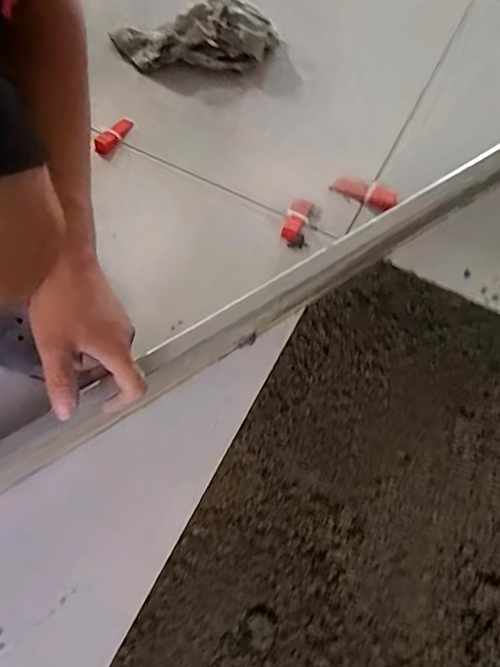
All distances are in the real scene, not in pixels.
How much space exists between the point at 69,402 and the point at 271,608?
0.264 m

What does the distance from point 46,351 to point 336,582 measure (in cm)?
33.9

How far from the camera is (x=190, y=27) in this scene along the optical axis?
0.758 metres

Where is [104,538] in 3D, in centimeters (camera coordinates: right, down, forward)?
(-13.9, 19.6, 49.8)

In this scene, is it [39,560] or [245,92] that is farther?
[245,92]

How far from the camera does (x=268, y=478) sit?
1.748 feet

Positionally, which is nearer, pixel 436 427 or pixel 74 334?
pixel 74 334

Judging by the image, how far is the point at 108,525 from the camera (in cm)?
50.2

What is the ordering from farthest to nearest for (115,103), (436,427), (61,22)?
1. (115,103)
2. (436,427)
3. (61,22)

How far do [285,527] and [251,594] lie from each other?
6.9cm

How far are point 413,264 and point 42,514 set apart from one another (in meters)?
0.505

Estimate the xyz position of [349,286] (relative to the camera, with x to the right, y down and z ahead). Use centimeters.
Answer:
(11.9, -5.6, 62.4)

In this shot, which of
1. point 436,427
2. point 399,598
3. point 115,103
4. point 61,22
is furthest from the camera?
point 115,103

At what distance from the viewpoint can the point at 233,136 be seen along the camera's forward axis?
715 mm

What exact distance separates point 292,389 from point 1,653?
0.361 m

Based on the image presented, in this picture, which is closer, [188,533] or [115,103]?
[188,533]

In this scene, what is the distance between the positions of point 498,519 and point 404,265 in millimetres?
312

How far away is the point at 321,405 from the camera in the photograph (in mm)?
567

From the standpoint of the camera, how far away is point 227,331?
553 mm

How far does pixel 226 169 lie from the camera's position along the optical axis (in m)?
0.696

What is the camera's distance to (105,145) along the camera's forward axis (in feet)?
2.307

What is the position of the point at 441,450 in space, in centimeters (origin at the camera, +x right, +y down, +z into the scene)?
(20.7, 12.6, 55.4)

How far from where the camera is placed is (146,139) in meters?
0.717
